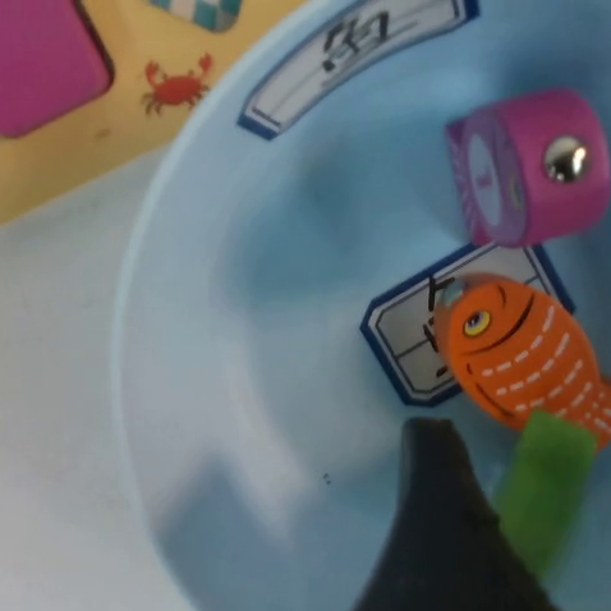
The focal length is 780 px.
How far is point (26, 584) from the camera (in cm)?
17.8
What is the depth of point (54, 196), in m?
0.160
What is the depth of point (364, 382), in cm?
16.7
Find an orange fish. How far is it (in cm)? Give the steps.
Location: (519, 354)
Edges: (452, 281), (602, 446)
Size in pixels = sqrt((602 - 452)**2 + (446 - 281)**2) = 223 px
Real size ~ 4.3 cm
Distance from the camera = focal length * real size / size in pixels = 780 * 4.3 / 223 = 15.0 cm
